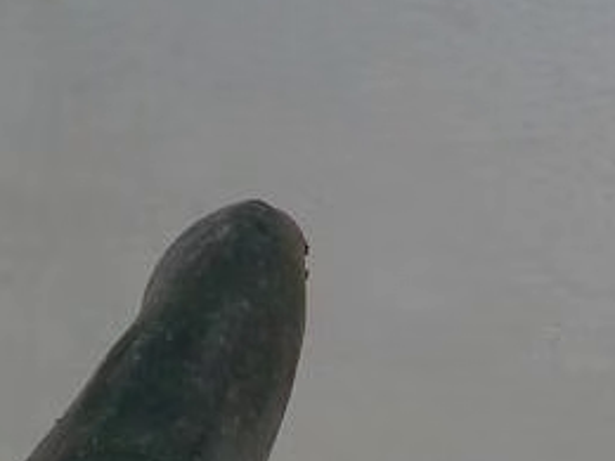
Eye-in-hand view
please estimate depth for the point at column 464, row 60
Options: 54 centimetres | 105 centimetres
54 centimetres
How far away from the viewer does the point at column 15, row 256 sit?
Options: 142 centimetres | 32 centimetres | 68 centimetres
68 centimetres
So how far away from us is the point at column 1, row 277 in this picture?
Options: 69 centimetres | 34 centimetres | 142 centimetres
69 centimetres
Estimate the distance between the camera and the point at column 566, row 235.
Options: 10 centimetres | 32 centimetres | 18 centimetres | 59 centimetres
59 centimetres
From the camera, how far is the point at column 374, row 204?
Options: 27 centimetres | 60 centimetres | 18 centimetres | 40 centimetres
60 centimetres
